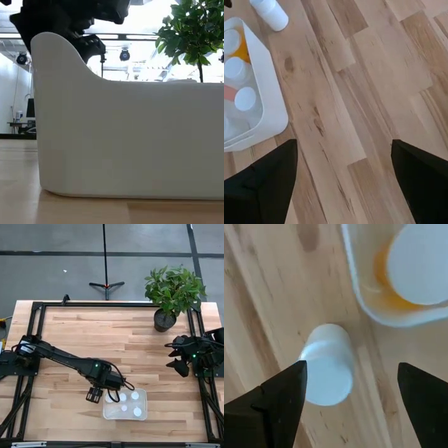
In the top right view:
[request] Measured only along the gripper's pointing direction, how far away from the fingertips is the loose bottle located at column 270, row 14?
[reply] 29 centimetres
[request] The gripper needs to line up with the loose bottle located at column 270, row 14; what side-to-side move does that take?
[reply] 11 centimetres to the left
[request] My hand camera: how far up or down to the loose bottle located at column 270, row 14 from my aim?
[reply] 9 centimetres up
